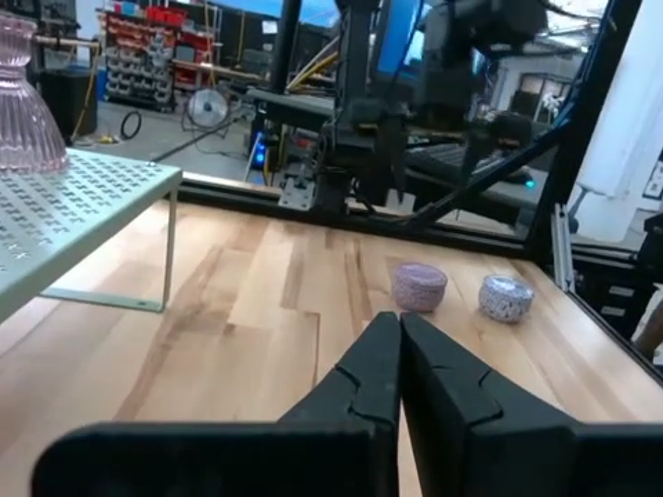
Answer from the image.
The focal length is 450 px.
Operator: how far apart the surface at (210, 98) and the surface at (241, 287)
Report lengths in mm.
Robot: ~4741 mm
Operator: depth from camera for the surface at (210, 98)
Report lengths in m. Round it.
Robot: ~4.80 m
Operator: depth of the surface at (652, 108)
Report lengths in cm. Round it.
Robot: ~324 cm
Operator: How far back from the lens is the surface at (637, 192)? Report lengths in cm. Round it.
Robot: ~351 cm
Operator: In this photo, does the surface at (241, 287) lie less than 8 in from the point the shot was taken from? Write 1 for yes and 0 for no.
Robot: 0
